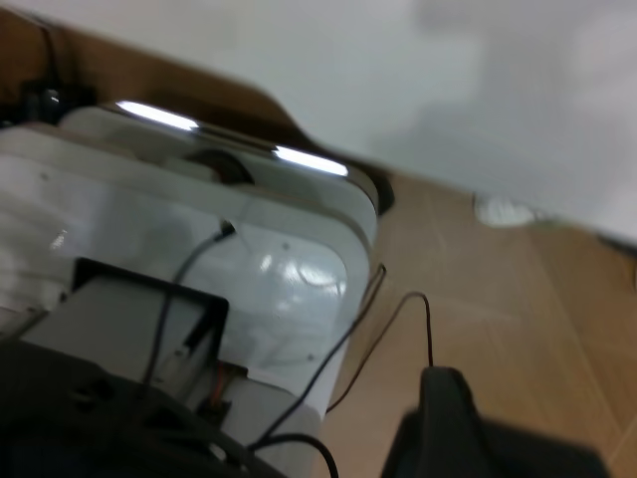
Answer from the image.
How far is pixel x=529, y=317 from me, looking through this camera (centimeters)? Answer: around 111.1 cm
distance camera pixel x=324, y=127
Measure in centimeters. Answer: around 41.5 cm
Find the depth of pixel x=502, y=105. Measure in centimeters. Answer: around 39.4 cm
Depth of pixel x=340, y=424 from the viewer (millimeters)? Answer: around 1242 mm
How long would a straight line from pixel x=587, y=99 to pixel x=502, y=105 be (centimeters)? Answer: around 5.2 cm
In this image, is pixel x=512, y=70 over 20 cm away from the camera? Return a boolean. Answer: true
